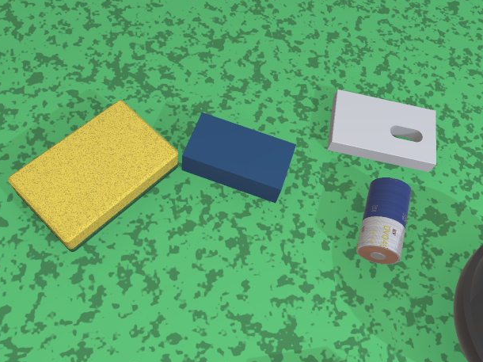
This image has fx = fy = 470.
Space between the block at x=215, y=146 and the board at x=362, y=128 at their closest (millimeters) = 36
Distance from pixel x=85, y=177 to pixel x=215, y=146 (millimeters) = 104
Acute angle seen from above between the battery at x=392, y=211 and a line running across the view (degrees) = 72
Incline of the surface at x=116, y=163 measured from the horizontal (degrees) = 0
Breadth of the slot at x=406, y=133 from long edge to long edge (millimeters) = 13
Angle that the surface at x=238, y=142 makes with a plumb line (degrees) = 90
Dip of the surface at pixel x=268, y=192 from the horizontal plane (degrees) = 90
